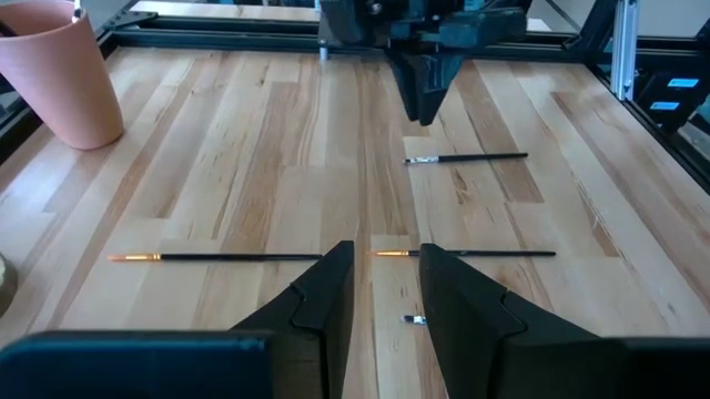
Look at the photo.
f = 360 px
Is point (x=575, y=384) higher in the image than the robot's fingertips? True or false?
False.
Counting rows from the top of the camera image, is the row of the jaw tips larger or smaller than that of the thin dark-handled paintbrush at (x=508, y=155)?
Larger.
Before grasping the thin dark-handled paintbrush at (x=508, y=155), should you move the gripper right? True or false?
True.
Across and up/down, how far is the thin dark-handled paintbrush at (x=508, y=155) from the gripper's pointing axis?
Right by 15.9 cm and down by 3.3 cm.
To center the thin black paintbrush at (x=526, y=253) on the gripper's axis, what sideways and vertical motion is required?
Right by 13.7 cm and down by 9.4 cm.
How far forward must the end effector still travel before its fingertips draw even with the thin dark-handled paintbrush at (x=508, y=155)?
30.1 cm.
